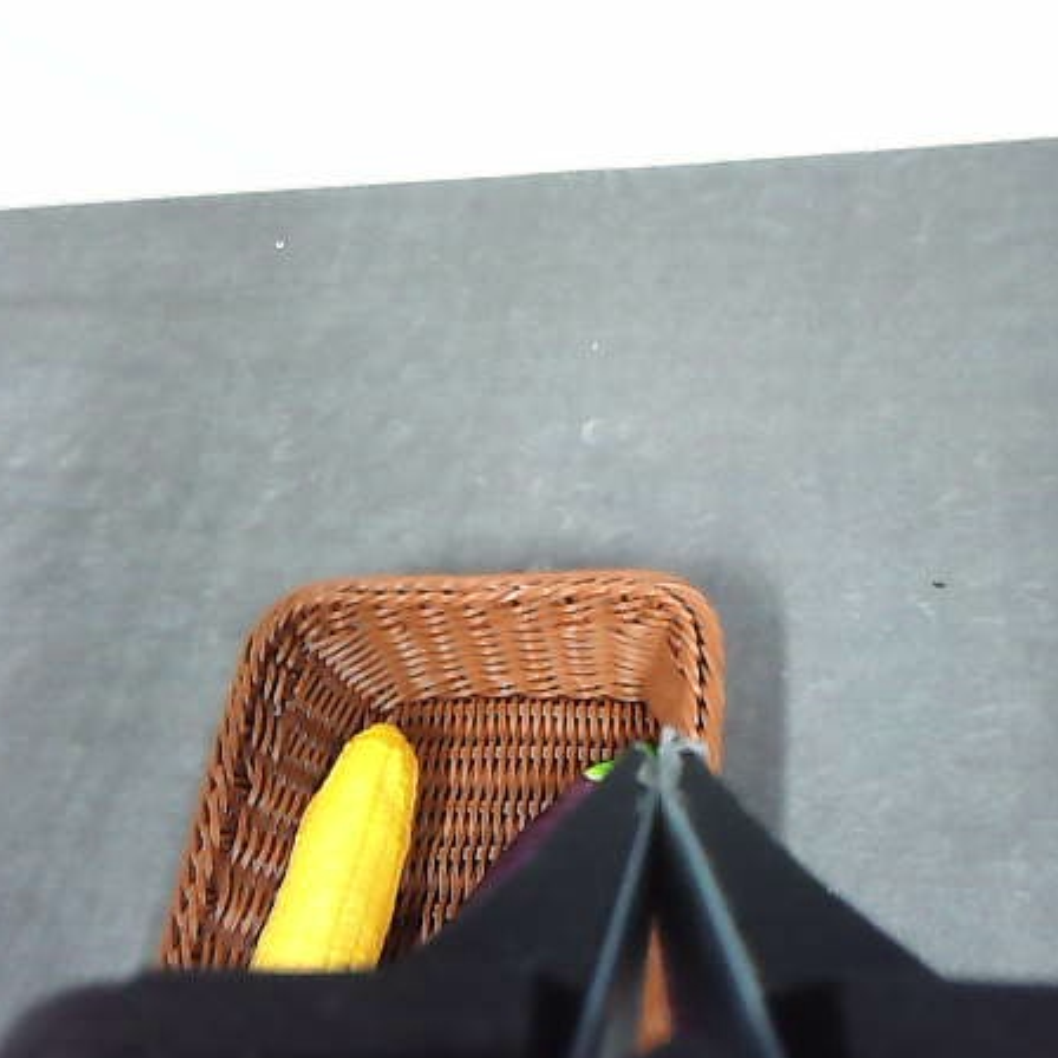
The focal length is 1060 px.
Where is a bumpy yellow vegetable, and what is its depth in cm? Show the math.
Location: (334, 903)
Edges: (296, 836), (400, 874)
Span in the image = sqrt((400 - 296)^2 + (874 - 836)^2) = 111 px
Physical span ≈ 4.1 cm
Distance from the camera = focal length * physical span / span in the image = 1060 * 4.1 / 111 = 39.2 cm
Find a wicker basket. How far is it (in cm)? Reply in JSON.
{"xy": [518, 678], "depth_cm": 45.1}
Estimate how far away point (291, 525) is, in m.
0.524
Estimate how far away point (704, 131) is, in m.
0.596
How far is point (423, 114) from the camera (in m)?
0.598
